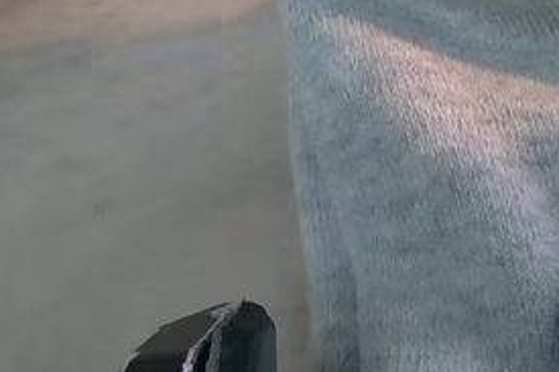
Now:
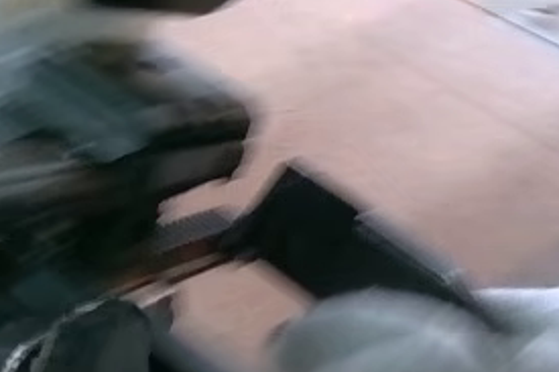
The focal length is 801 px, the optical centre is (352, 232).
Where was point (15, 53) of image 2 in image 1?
out of view
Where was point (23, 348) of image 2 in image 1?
on the gripper
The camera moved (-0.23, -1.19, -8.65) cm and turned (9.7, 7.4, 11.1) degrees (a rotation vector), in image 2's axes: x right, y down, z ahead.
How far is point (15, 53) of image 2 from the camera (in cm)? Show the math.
Same point in image 1: out of view, so can't triangulate
Estimated depth ≈ 14.3 cm
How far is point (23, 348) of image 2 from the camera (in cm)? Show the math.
Same point in image 1: it moves with the camera, so can't triangulate
Estimated depth ≈ 7.5 cm
